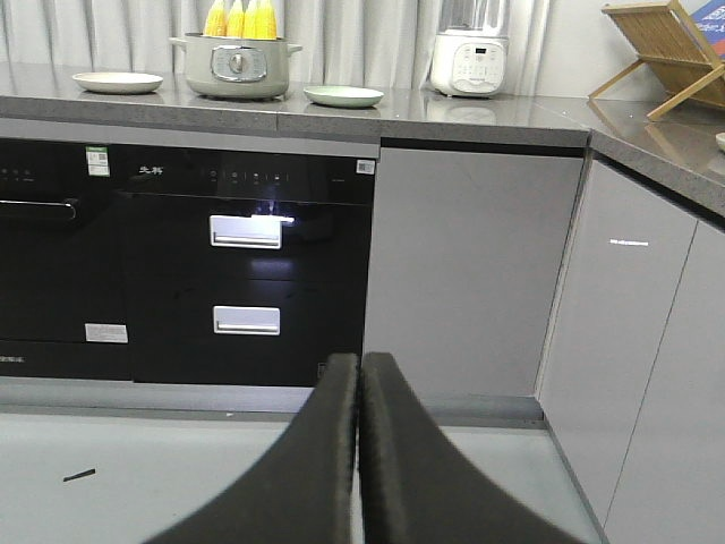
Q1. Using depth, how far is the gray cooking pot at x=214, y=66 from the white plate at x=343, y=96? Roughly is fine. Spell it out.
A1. Two hundred ninety-two millimetres

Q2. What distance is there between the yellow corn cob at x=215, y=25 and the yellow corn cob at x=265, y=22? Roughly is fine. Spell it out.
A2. One hundred nineteen millimetres

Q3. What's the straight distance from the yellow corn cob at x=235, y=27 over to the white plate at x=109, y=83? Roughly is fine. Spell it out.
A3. Three hundred thirty-three millimetres

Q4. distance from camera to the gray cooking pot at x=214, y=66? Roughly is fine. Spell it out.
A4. One thousand two hundred fifty-two millimetres

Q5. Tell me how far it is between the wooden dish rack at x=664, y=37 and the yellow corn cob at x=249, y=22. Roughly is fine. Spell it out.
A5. One thousand fifty millimetres

